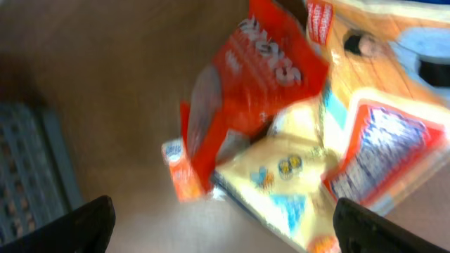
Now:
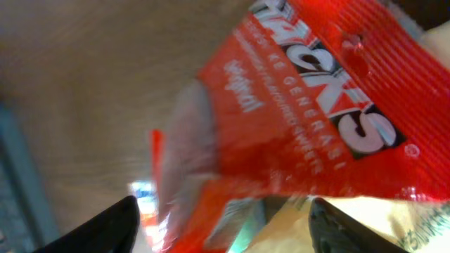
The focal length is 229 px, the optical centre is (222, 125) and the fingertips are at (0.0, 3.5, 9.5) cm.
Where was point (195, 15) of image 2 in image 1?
[199, 35]
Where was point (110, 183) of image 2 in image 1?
[141, 157]
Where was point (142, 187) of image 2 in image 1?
[170, 145]
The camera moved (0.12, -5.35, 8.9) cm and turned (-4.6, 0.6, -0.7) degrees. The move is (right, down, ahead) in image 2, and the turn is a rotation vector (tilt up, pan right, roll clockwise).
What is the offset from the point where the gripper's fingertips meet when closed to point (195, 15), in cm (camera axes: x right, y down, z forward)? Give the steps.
Same point in image 1: (199, 35)
Lens distortion: small
With the camera's turn undone = (199, 35) rotated by (4.6, -0.6, 0.7) degrees = (197, 13)
Parallax in x = 197 - 195 = 2 px, too small to triangulate
Estimated depth ~ 14.8 cm
Right of the camera = (x - centre x) * depth / focal length = (195 - 222) * 14.8 / 229 = -1.7 cm
Down from the camera = (y - centre y) * depth / focal length = (15 - 125) * 14.8 / 229 = -7.1 cm
From the fingertips = (right, down, depth) - fingertips = (-1.7, -7.1, 14.8) - (0.0, 3.5, 9.5) = (-1.7, -10.6, 5.3) cm
Would the fingertips close on that exact spot? no
